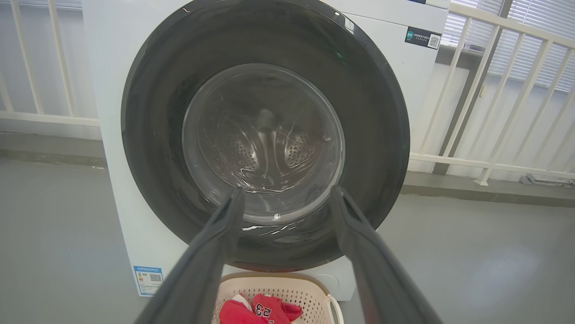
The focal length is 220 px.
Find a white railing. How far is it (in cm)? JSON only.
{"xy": [502, 23], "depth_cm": 119.3}
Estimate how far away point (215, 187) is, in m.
0.48
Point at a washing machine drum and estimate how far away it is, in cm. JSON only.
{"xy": [264, 111], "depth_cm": 43.9}
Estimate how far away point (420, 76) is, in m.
0.40
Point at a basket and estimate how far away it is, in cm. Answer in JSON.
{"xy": [300, 290], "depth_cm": 57.6}
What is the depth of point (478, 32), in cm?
128.4
